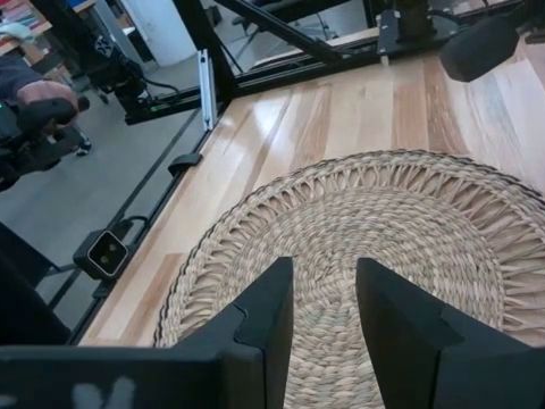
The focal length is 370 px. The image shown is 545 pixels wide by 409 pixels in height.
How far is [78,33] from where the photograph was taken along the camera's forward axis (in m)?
0.702

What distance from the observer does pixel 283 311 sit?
0.254 feet

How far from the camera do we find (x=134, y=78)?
80.1cm

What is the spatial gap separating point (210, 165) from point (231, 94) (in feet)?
0.744

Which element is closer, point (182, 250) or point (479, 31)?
point (479, 31)

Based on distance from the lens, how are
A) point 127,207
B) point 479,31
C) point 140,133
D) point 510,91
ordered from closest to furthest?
point 479,31 → point 510,91 → point 127,207 → point 140,133

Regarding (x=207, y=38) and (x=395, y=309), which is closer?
(x=395, y=309)

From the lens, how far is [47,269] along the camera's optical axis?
2.147m

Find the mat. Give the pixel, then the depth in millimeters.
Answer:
(402, 228), 342 millimeters

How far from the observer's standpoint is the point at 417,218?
13.57 inches

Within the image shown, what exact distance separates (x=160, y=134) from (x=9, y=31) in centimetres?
135.6

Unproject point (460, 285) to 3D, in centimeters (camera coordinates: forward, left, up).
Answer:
(28.0, -14.7, -6.3)

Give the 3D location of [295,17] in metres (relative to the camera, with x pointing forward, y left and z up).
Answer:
(0.968, -0.062, 0.490)

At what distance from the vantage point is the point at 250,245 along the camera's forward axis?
1.298 feet

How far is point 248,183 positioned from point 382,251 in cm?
23.2

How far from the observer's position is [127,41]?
381.6 cm

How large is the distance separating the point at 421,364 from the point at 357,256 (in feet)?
0.917

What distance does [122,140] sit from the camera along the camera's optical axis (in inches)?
131.46
